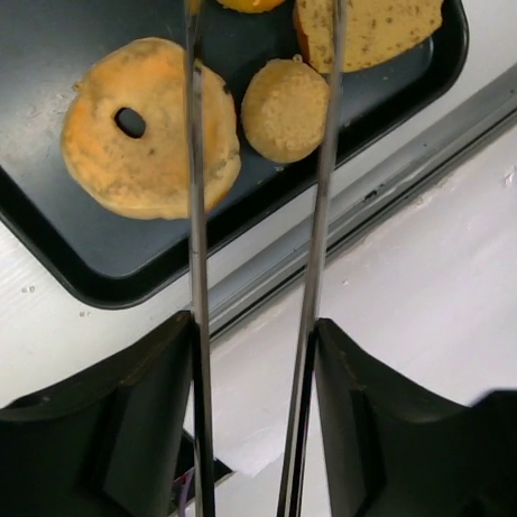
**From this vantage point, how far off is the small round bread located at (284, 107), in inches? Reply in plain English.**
The depth of the small round bread located at (284, 107) is 11.2 in.

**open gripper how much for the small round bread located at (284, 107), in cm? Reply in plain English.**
The width of the small round bread located at (284, 107) is 5.6 cm.

